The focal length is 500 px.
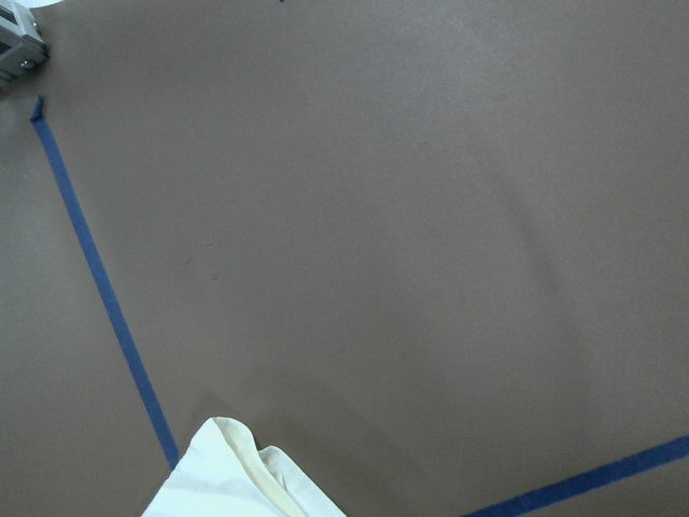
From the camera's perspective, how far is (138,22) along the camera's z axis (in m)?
0.331

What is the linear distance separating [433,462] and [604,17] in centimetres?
26.2

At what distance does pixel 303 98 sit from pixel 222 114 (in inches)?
2.11

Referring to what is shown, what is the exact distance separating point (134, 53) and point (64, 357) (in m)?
0.209

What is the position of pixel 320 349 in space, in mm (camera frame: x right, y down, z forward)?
(-15, 55, 297)

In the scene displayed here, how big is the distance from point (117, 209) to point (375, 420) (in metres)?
0.214

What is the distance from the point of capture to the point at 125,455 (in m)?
0.322

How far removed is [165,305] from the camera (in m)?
0.320

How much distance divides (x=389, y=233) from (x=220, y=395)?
145 millimetres

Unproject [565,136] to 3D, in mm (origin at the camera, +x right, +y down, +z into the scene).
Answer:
(120, -66, 272)

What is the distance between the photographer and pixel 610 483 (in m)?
0.261

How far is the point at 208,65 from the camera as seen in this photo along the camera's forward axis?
12.55 inches

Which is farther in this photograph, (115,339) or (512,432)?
(115,339)

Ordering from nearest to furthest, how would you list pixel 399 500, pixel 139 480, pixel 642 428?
pixel 642 428
pixel 399 500
pixel 139 480

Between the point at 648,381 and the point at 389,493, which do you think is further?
the point at 389,493

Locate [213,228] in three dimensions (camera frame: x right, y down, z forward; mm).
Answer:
(-84, -18, 315)

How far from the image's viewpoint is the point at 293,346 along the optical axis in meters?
0.301

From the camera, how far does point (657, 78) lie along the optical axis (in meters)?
0.263

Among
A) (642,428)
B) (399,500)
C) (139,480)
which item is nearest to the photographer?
(642,428)

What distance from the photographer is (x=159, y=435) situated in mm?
318

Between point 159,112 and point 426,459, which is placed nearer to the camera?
point 426,459

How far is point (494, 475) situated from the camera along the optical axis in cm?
27.3

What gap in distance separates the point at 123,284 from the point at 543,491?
0.281 m
